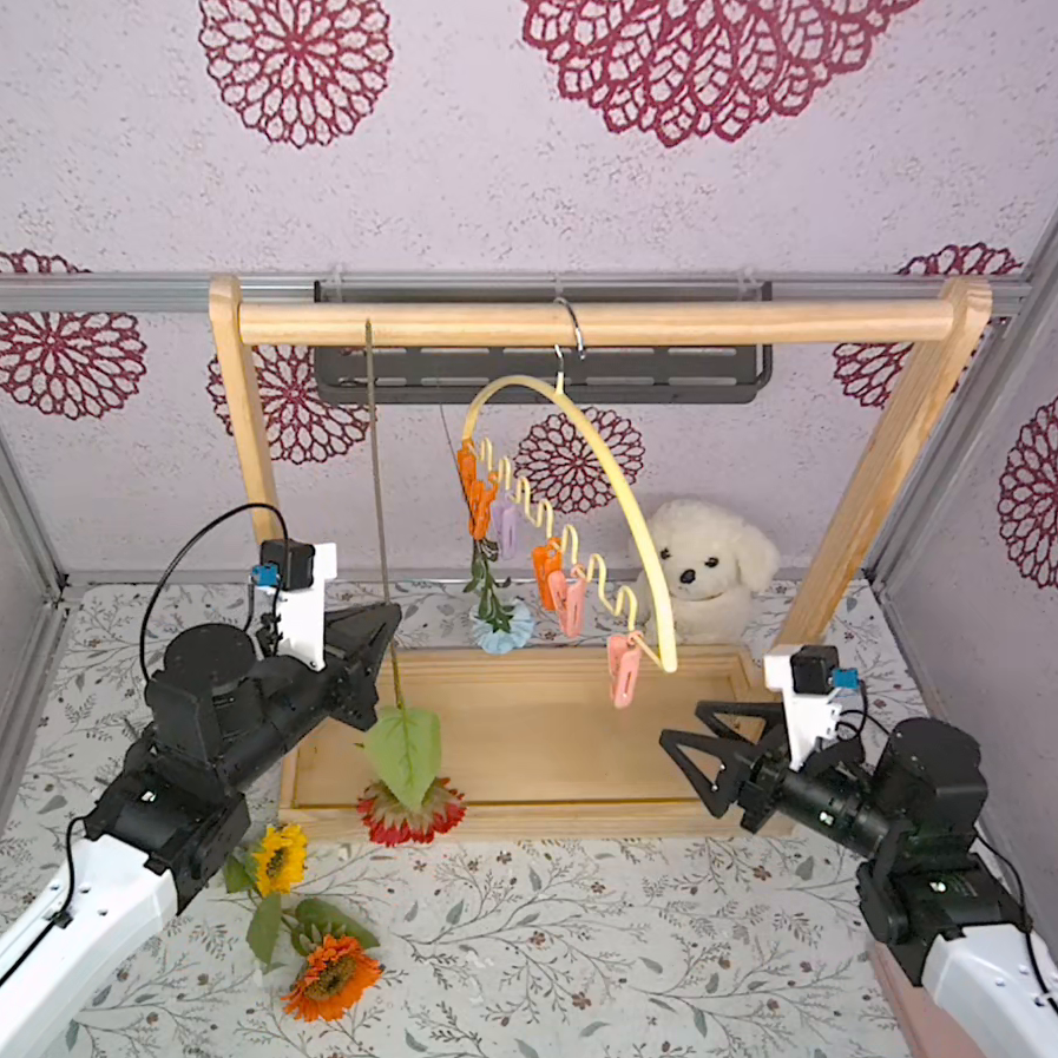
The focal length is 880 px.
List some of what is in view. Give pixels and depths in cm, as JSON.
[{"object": "orange artificial flower", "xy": [339, 971], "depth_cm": 84.2}]
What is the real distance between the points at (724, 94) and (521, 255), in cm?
23.3
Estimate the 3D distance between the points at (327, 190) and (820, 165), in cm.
49.0
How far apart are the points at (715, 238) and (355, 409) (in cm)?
44.5
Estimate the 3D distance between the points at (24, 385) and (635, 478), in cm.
77.5
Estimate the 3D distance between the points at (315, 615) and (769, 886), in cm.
61.6
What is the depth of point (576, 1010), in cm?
86.3
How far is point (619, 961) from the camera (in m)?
0.892
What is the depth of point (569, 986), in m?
0.875
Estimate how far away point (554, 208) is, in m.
0.899
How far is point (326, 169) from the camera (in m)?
0.864
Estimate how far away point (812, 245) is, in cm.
92.9
